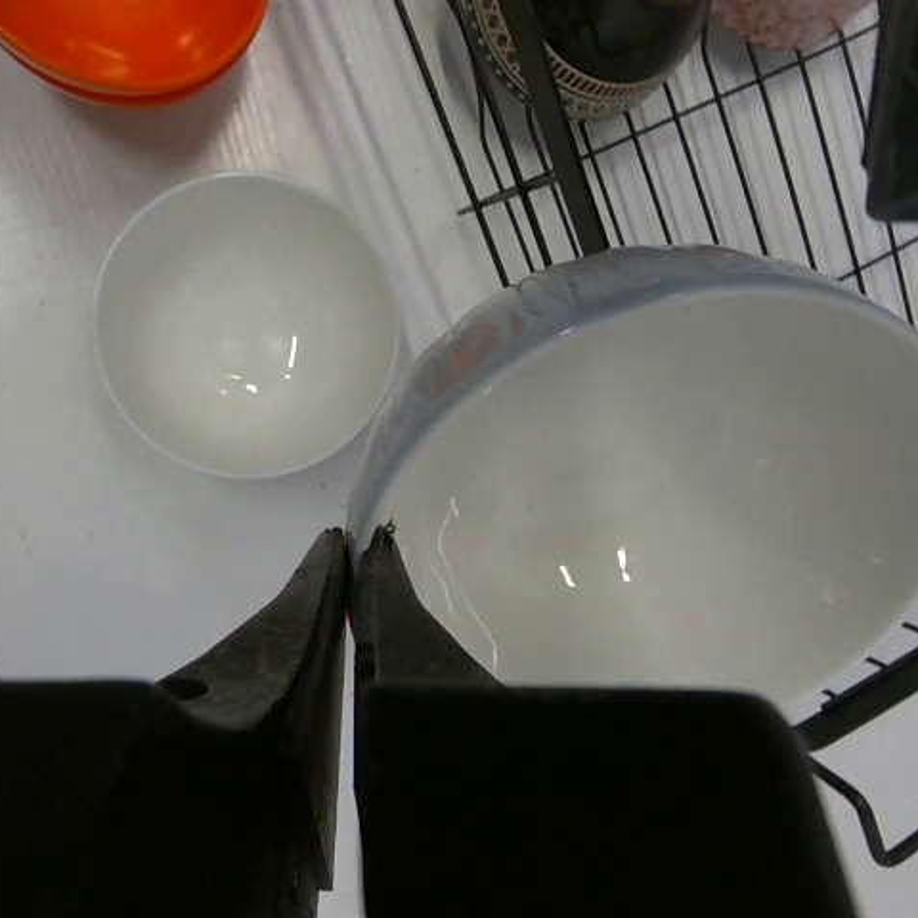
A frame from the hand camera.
Once the photo is flipped top to bottom, which side of the frame holds the white bowl at (247,316), left or right? Answer: left
Would the white bowl at (247,316) survive a crop that discards the right half of the image? Answer: yes
